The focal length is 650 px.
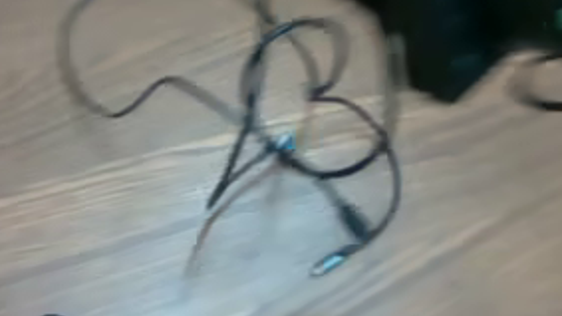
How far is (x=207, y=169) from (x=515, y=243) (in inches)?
11.89

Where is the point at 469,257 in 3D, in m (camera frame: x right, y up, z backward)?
(0.178, -0.093, -0.601)

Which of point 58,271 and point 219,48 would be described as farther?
point 219,48

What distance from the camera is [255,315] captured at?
55.4 centimetres

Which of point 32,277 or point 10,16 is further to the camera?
point 10,16

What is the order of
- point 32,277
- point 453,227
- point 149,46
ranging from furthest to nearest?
1. point 149,46
2. point 453,227
3. point 32,277

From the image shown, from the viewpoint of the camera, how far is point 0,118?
60.1 cm

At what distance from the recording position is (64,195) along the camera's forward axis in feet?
1.893

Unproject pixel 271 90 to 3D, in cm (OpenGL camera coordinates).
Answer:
(-0.9, 6.8, -65.1)

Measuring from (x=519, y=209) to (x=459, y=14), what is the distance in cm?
44.7

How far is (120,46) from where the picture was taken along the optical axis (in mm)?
650

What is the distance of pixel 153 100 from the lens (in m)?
0.629

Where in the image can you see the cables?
(286, 136)

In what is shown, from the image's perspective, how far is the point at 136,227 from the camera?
57.3 centimetres

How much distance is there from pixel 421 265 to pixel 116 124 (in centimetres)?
31.1

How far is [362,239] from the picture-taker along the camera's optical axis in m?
0.595

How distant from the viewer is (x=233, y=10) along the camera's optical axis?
68.8cm

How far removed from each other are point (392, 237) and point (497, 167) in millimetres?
142

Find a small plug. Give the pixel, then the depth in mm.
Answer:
[338, 255], 586 mm
